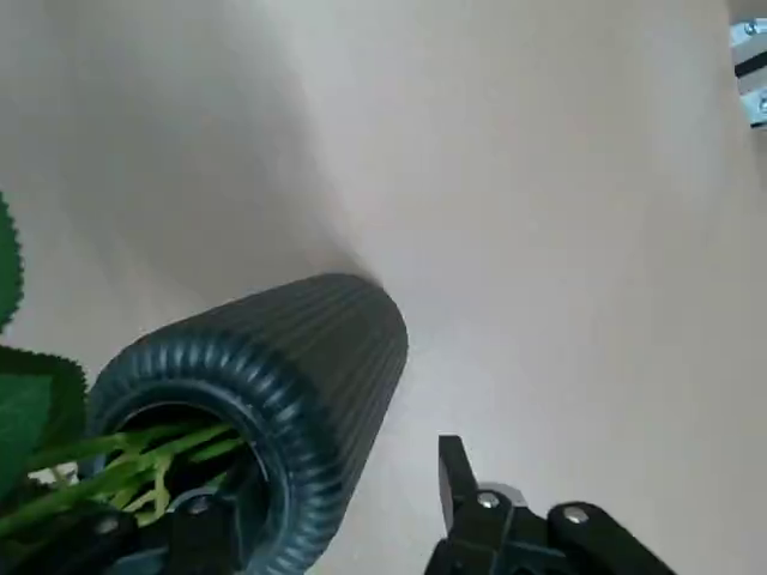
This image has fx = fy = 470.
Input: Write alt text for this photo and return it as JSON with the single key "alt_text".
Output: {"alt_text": "A dark ribbed vase holding green stems on a pale surface, with black gripper fingers at the bottom edge."}
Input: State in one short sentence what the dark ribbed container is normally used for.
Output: It is normally used for holding flowers or plant stems.
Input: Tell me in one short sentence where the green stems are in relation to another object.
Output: The green stems are in the dark ribbed vase.
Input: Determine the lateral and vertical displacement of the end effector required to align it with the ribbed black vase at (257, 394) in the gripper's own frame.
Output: Left 0.027 m; up 0.028 m.
